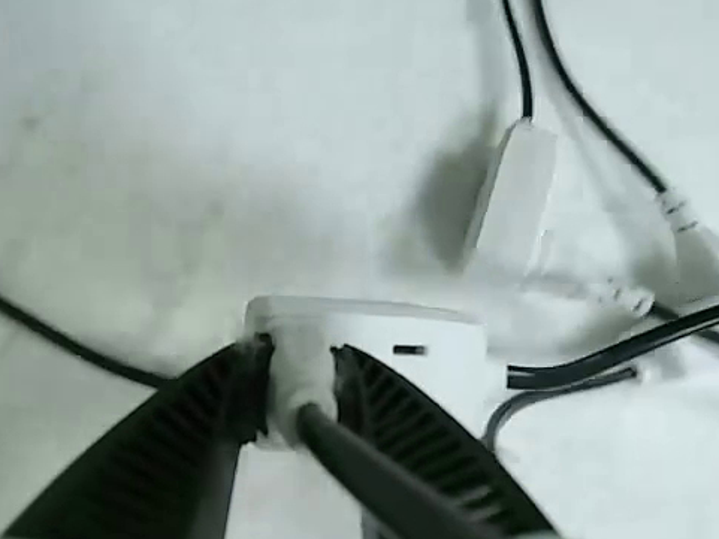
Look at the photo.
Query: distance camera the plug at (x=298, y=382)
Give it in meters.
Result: 0.118 m
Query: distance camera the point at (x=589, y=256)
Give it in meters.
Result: 0.236 m
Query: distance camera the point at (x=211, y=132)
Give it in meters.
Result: 0.214 m
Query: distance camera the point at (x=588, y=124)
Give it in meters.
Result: 0.244 m
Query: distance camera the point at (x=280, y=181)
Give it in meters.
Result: 0.217 m
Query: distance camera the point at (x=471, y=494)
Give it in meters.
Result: 0.092 m
